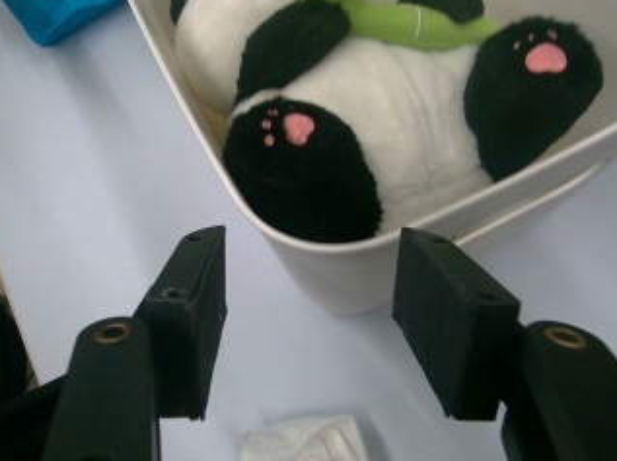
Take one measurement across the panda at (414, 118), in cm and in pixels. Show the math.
Actual span ≈ 13.3 cm
Edge pixels: (230, 118), (575, 118)
Span in pixels = 575 − 230 = 345 px
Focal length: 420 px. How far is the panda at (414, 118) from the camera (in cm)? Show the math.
Distance from the camera = focal length × actual span ÷ span in pixels = 420 × 13.3 ÷ 345 = 16.2 cm
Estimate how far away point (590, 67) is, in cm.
15.8
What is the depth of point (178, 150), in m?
0.325
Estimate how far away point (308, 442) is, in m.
0.233
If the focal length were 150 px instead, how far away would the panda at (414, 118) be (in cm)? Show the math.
Distance from the camera = focal length × actual span ÷ span in pixels = 150 × 13.3 ÷ 345 = 5.8 cm
